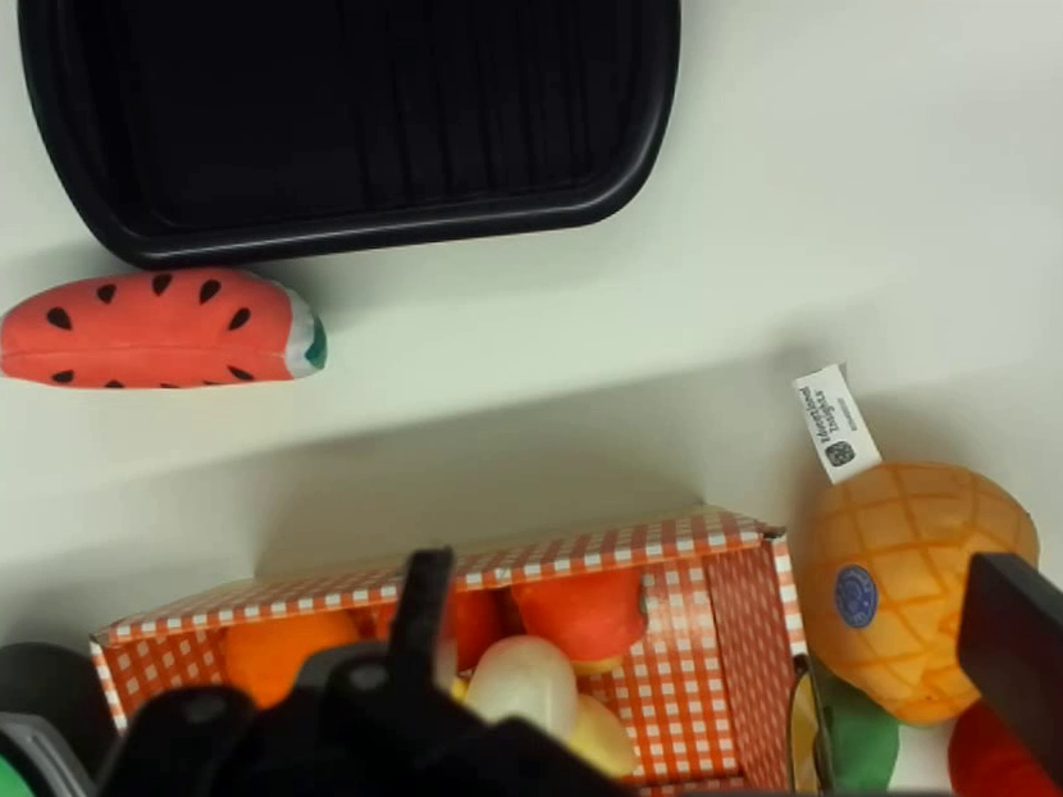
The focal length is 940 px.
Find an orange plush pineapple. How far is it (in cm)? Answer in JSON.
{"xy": [908, 517], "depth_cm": 34.1}
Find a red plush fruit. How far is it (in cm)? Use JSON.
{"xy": [578, 610], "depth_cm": 38.0}
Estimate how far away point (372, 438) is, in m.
0.431
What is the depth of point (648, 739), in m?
0.443
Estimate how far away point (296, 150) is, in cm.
39.7
